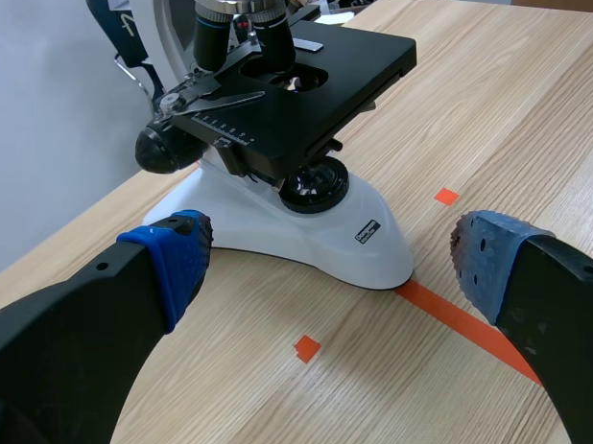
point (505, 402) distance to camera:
26.2 centimetres.
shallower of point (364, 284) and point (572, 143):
Point (364, 284).
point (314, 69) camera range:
26.0 centimetres.
